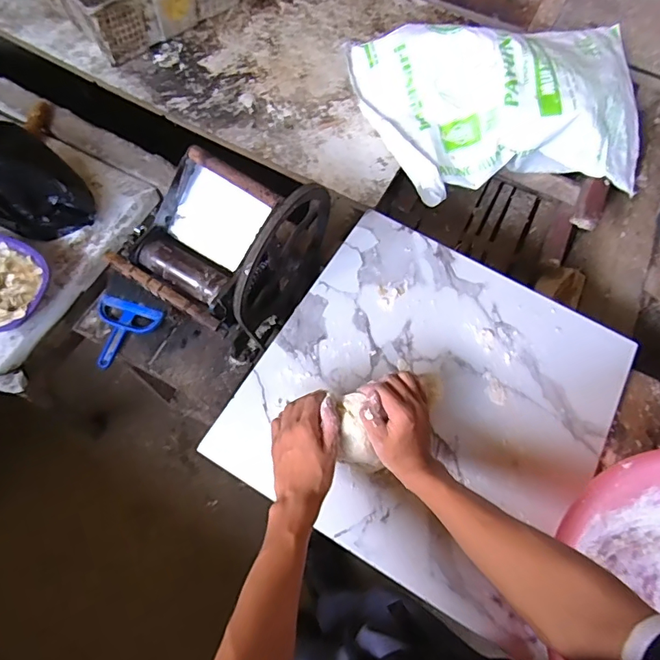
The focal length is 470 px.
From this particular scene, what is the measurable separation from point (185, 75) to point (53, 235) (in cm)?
56.2

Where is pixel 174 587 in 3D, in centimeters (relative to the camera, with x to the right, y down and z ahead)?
(-49.6, 82.1, 148.9)

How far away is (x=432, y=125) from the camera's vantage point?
113.2 cm

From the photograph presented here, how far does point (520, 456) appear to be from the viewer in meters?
0.666

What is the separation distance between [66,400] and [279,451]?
106.4 cm

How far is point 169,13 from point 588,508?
1.420m

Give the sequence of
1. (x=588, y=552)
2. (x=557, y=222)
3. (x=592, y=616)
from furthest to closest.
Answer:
(x=557, y=222)
(x=588, y=552)
(x=592, y=616)

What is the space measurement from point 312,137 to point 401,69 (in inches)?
10.31

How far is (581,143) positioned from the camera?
1063 millimetres

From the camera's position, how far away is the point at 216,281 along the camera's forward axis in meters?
0.748

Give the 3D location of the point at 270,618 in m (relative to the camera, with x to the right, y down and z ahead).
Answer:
(-0.051, 0.245, 0.397)

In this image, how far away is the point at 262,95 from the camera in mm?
1232

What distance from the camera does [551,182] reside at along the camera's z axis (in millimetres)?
1226

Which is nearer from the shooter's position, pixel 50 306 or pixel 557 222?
pixel 50 306

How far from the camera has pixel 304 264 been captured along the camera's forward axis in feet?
3.008

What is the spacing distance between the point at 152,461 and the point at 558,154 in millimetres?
1457

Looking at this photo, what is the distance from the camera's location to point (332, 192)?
1.127m

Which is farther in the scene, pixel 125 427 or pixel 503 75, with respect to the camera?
pixel 125 427

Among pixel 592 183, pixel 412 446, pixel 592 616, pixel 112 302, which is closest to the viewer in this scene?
pixel 592 616

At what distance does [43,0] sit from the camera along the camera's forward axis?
130.5 cm

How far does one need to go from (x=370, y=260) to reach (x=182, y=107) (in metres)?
0.762

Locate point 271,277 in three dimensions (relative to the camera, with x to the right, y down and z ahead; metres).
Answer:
(-0.096, -0.088, 0.772)

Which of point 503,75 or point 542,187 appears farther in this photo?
point 542,187
